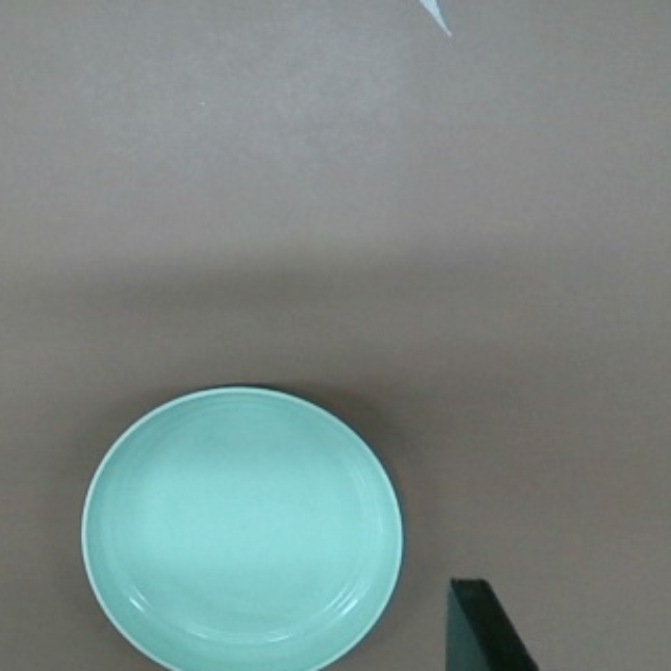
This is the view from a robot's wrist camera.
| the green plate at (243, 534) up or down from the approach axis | down |
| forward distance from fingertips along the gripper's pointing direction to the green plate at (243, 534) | 0.343 meters |
